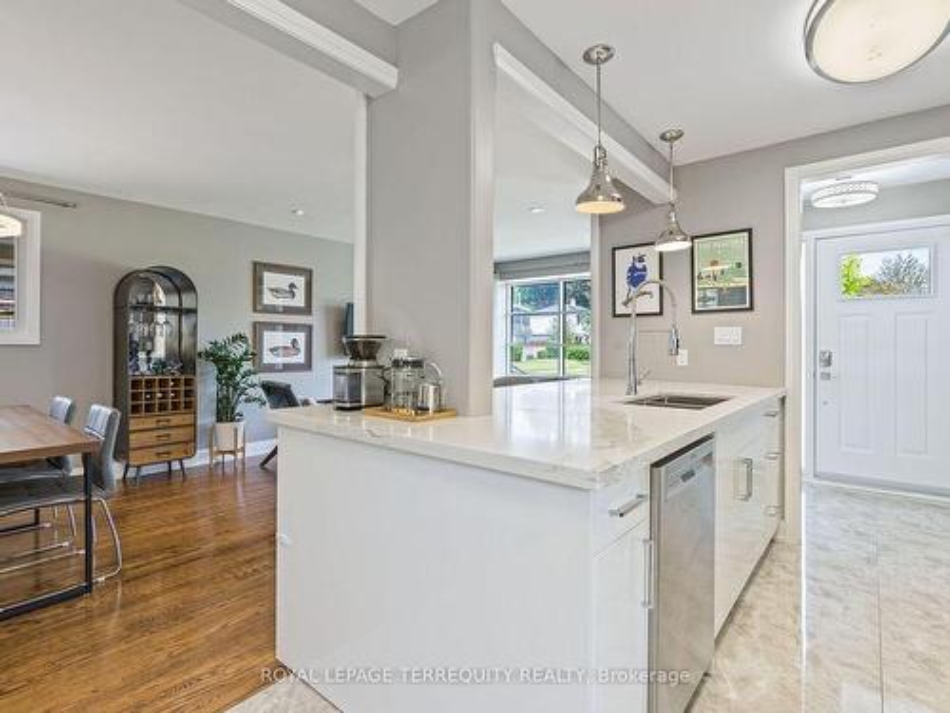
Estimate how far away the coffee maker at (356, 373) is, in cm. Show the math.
Opposite edges: (359, 335), (359, 409)
Real span ≈ 26.1 cm
Apparent span = 409 - 335 = 74 px
Focal length ≈ 510 px
Depth = focal length × real span / apparent span = 510 × 26.1 / 74 = 179.9 cm
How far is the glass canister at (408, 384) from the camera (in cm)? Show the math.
Opposite edges: (408, 356), (405, 410)
Real span ≈ 18.0 cm
Apparent span = √((408 - 405)² + (410 - 356)²) = 54 px
Depth = focal length × real span / apparent span = 510 × 18.0 / 54 = 170.0 cm
